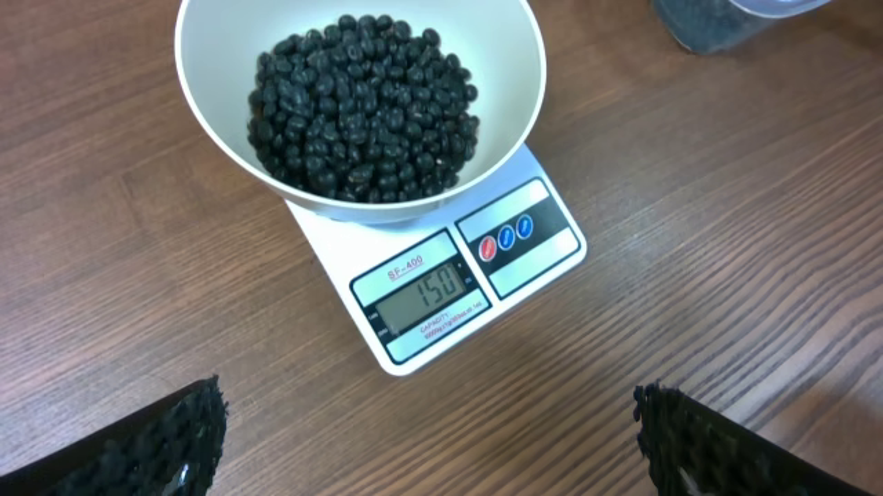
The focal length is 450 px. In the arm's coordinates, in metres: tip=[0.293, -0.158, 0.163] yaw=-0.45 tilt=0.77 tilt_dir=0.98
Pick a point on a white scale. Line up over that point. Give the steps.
White scale: at (431, 274)
Spot straight below the gripper: (400, 395)
Offset right in the picture ≈ 0.014 m
Offset up in the picture ≈ 0.068 m
Picture right, in the arm's axes = (cos(yaw), sin(yaw)) = (cos(-0.45), sin(-0.45)) = (0.900, -0.435)
Picture up, in the arm's axes = (-sin(yaw), cos(yaw)) = (0.435, 0.900)
Move = offset right × picture right + offset up × picture up = 0.014 × (0.900, -0.435) + 0.068 × (0.435, 0.900) = (0.042, 0.055) m
New position = tip + move = (0.293, -0.158) + (0.042, 0.055) = (0.335, -0.103) m
Distance to move = √(0.042² + 0.055²) = 0.069 m
Lined up before moving (within 0.02 m)? 0.069 ≥ 0.02, so no
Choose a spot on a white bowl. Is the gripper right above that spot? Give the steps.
White bowl: at (228, 29)
Spot straight below the gripper: (400, 395)
Offset right in the picture ≈ -0.097 m
Offset up in the picture ≈ 0.174 m
Picture right, in the arm's axes = (cos(yaw), sin(yaw)) = (cos(-0.45), sin(-0.45)) = (0.900, -0.435)
Picture up, in the arm's axes = (-sin(yaw), cos(yaw)) = (0.435, 0.900)
Move = offset right × picture right + offset up × picture up = -0.097 × (0.900, -0.435) + 0.174 × (0.435, 0.900) = (-0.012, 0.199) m
New position = tip + move = (0.293, -0.158) + (-0.012, 0.199) = (0.281, 0.041) m
Distance to move = √((-0.012)² + 0.199²) = 0.199 m
Lined up (within 0.02 m)? 0.199 ≥ 0.02, so no
